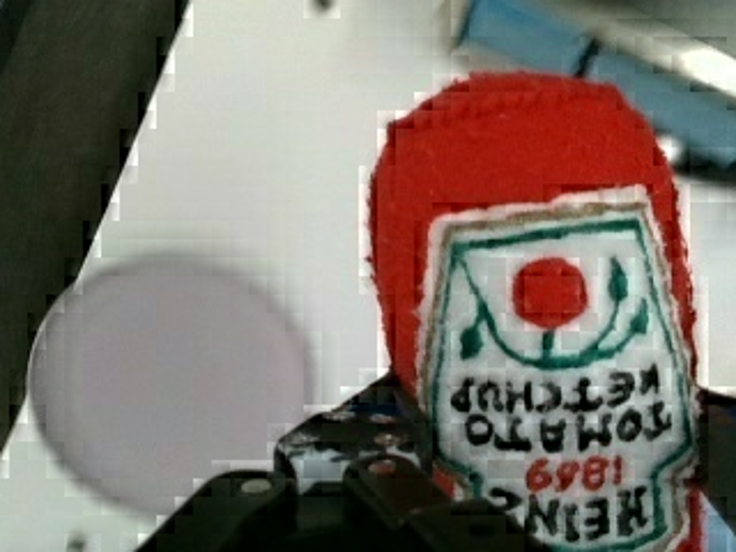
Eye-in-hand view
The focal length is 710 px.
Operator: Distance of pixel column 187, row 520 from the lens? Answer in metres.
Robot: I'd estimate 0.094 m.
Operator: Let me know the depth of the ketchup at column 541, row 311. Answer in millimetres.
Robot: Close to 124 mm.
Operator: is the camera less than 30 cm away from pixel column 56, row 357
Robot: no
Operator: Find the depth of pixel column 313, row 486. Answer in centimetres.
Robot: It's about 11.1 cm away.
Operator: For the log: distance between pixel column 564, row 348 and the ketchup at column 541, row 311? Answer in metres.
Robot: About 0.008 m, straight-line.
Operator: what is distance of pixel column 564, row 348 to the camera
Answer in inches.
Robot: Estimated at 4.9 in.
